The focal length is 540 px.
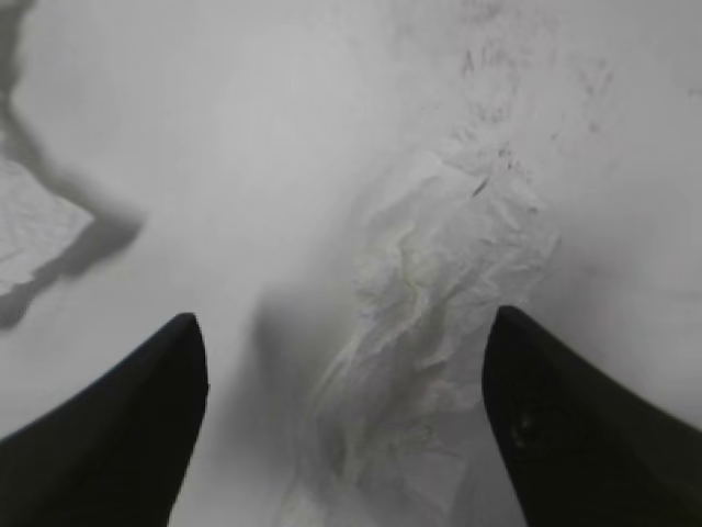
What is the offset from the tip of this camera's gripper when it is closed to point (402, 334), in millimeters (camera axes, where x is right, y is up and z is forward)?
(14, 1, 24)

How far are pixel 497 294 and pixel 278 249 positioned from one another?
5.9 cm

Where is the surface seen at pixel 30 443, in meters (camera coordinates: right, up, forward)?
(-0.043, -0.027, 0.072)

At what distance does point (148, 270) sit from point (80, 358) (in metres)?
0.032

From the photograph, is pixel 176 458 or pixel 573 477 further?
pixel 176 458

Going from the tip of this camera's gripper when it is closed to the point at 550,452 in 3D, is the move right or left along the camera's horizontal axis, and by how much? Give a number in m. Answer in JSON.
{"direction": "right", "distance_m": 0.034}

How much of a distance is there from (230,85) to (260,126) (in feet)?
0.042

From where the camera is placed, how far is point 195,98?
140 mm

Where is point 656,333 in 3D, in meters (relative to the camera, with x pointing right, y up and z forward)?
(0.079, -0.023, 0.142)

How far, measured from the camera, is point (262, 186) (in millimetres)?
142

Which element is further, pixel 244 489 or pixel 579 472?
pixel 244 489

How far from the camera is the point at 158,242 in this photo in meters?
0.145

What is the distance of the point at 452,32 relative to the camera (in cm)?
13.6

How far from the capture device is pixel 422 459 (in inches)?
5.85

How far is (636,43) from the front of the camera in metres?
0.134

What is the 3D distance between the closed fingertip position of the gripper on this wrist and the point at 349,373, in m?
0.028

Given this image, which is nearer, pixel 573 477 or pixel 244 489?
pixel 573 477

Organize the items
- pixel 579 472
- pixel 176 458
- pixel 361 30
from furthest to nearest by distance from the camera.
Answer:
1. pixel 361 30
2. pixel 176 458
3. pixel 579 472

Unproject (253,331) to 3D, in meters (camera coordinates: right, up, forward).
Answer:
(-0.027, -0.024, 0.147)

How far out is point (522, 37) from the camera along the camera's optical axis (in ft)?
0.444

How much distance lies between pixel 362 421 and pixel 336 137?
77 mm

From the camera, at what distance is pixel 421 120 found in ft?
0.454

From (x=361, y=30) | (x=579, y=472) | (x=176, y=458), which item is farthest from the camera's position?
(x=361, y=30)

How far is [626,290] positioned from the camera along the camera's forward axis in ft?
0.462

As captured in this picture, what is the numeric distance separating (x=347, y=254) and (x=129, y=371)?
0.065 m

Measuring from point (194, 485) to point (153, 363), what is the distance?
0.076 m

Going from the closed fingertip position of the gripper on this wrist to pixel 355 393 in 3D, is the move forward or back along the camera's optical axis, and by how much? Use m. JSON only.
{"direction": "forward", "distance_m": 0.026}
